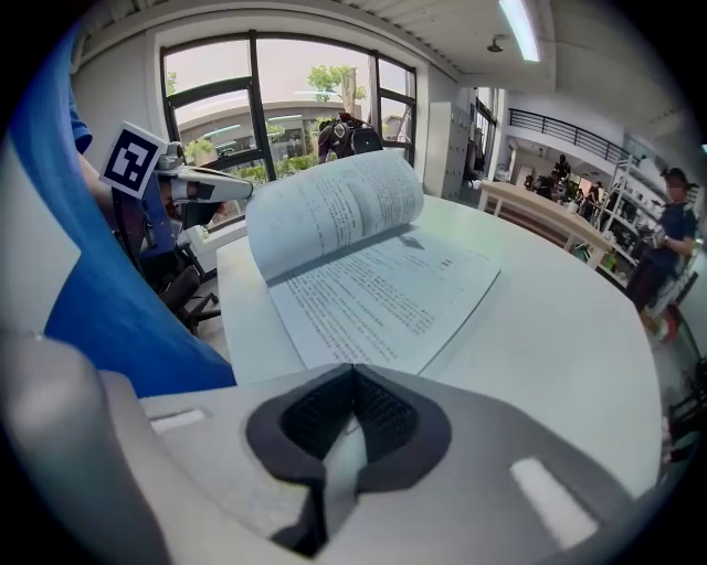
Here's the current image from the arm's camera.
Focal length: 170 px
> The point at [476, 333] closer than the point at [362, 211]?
yep
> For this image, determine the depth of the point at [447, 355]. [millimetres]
about 120 millimeters
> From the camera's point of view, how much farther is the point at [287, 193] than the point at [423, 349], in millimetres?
about 66 millimeters
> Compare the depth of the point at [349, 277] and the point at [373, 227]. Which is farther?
the point at [373, 227]
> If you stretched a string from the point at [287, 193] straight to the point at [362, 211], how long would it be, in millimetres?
about 99 millimeters
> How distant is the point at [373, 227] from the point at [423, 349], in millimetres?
about 178 millimeters
